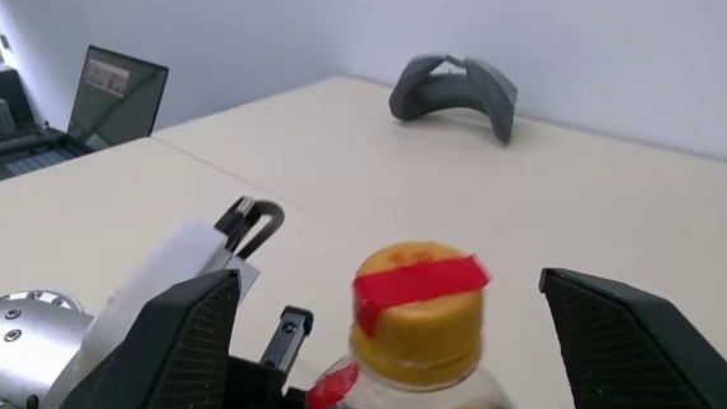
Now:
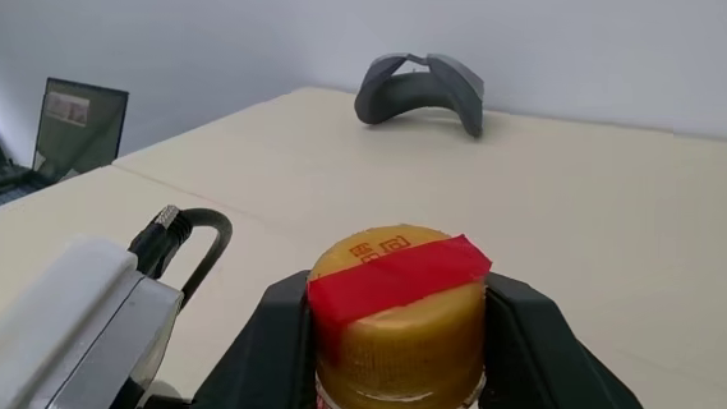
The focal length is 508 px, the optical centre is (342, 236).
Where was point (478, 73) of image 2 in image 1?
[512, 80]
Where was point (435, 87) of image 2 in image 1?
[469, 90]
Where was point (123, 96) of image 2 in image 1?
[163, 71]
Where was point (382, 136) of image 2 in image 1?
[413, 133]
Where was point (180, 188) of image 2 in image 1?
[219, 167]
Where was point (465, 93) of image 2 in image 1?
[498, 99]
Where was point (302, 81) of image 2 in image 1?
[336, 70]
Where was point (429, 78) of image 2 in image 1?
[465, 81]
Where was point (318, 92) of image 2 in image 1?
[352, 83]
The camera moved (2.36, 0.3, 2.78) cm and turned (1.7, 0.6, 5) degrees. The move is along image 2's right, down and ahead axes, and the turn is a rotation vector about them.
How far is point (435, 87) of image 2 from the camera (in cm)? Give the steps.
Same point in image 1: (469, 90)
Lens distortion: small
Corrected for the turn = (469, 90) rotated by (-1.7, -0.6, -5) degrees = (450, 96)
Disparity in x = 450 - 435 = 15 px
Pixels from centre = 450 - 342 = 108 px
Depth = (focal length · move right - pixels from centre · move ahead) / disparity = (508 · 2.36 - 108 · 2.78) / 15 = (1198.88 - 300.24) / 15 = 898.64 / 15 = 59.9 cm
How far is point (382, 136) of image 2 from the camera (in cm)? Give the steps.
Same point in image 1: (413, 133)
Lens distortion: small
Corrected for the turn = (413, 133) rotated by (-1.7, -0.6, -5) degrees = (399, 143)
Disparity in x = 399 - 382 = 17 px
Pixels from centre = 399 - 342 = 57 px
Depth = (focal length · move right - pixels from centre · move ahead) / disparity = (508 · 2.36 - 57 · 2.78) / 17 = (1198.88 - 158.46) / 17 = 1040.42 / 17 = 61.2 cm
